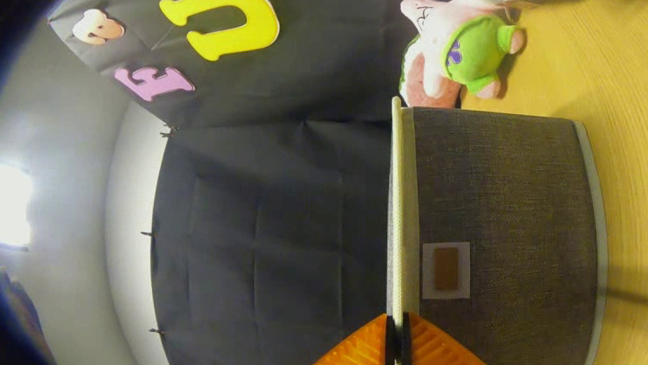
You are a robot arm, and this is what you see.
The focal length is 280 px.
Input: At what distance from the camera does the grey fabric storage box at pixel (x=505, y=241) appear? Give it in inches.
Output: Roughly 5.7 inches.
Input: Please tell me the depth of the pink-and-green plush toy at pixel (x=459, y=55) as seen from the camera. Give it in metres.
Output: The camera is 0.298 metres from the pink-and-green plush toy at pixel (x=459, y=55).
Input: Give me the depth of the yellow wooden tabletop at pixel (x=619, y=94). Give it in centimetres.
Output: It's about 11.7 centimetres away.
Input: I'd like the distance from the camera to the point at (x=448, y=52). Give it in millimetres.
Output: Maybe 305 millimetres.
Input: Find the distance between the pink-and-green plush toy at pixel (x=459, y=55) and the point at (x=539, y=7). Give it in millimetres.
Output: Straight line: 138 millimetres.
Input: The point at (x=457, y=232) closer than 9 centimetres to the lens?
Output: No
